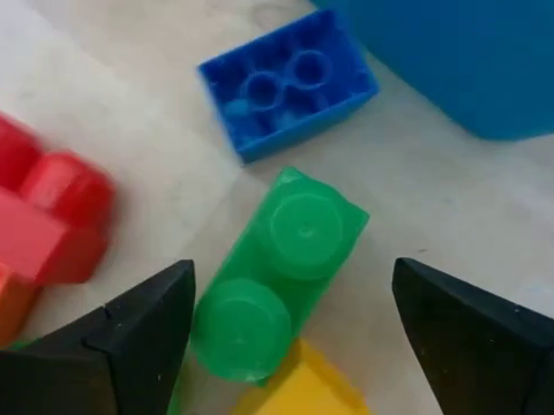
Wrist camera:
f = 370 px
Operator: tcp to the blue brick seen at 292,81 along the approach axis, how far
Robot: 34 mm
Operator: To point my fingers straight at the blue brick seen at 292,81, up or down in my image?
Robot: up
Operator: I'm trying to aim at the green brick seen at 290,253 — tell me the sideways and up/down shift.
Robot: 2 mm to the left / 10 mm up
